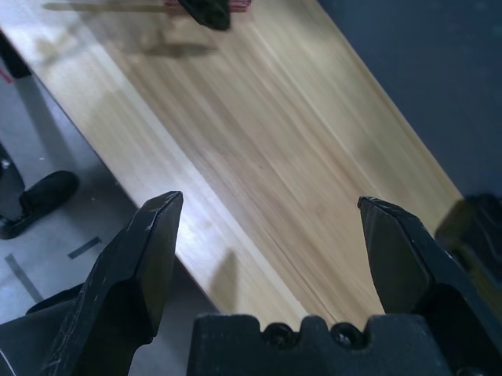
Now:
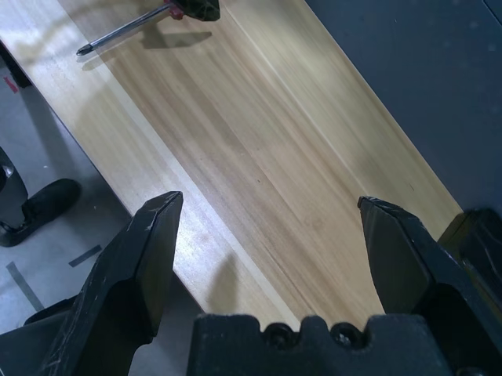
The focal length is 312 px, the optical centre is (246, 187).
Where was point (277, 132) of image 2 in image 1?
[278, 118]
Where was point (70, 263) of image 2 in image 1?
[68, 255]
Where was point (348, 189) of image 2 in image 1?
[350, 176]
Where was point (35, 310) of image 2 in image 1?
[35, 302]
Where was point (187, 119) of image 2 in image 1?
[188, 105]
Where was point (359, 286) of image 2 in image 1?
[362, 271]
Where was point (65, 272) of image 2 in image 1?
[64, 264]
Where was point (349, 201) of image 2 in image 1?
[350, 187]
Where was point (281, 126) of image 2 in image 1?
[282, 112]
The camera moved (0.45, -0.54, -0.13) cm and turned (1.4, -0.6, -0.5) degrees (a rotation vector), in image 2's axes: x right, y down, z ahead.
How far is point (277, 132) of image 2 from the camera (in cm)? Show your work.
In image 1: (278, 118)
Lens distortion: small
Corrected for the turn = (278, 118) rotated by (-1.4, 0.6, 0.5) degrees = (282, 126)
Disparity in y = 126 - 132 = -6 px, too small to triangulate
Depth ≈ 28.4 cm
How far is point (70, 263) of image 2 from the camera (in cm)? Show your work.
In image 1: (68, 255)
Lens distortion: small
Corrected for the turn = (68, 255) rotated by (-1.4, 0.6, 0.5) degrees = (71, 261)
Disparity in y = 261 - 263 = -2 px, too small to triangulate
Depth ≈ 66.9 cm
